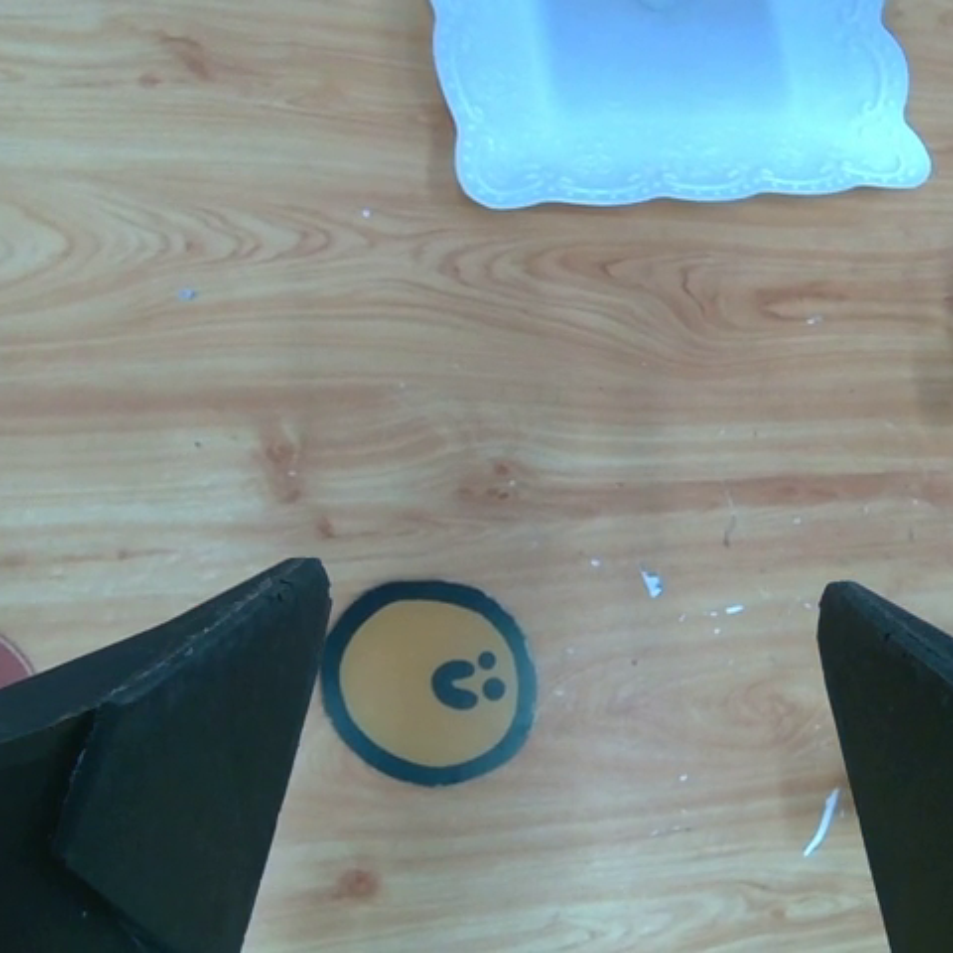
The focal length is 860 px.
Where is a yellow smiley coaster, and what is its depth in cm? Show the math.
Position in the image: (427, 674)
Opposite edges: (428, 580), (428, 785)
Span in the image = 785 - 580 = 205 px
Real span ≈ 8.3 cm
Depth = focal length · real span / span in the image = 860 · 8.3 / 205 = 34.8 cm
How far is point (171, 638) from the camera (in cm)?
10.5
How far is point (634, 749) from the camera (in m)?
0.38
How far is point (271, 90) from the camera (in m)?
0.37
